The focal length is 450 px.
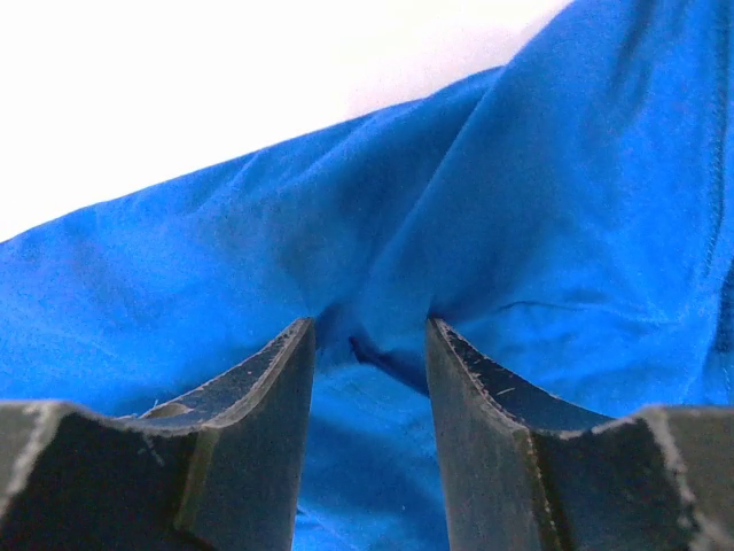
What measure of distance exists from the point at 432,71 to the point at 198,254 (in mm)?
116

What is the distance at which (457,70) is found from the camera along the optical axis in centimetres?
15.0

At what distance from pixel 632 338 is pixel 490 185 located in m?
0.078

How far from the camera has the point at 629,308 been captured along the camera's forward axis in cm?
15.5

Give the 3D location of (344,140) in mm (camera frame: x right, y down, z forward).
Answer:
(-9, -47, 161)

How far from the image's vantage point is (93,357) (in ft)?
0.719

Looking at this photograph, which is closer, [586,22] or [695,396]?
[586,22]

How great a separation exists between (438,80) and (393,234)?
0.055m

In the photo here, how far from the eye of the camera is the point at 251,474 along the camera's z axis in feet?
0.241

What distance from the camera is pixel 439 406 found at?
11.8 centimetres

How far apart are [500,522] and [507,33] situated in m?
0.139

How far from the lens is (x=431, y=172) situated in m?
0.157

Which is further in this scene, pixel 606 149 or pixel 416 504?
pixel 416 504

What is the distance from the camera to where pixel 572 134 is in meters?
0.137

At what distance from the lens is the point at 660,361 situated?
0.522ft

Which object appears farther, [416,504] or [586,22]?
[416,504]

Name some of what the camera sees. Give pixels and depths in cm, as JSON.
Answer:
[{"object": "cloth", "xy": [551, 207], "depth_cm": 14.6}]

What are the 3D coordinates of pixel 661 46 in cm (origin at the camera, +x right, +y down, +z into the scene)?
(8.1, -6.2, 12.4)
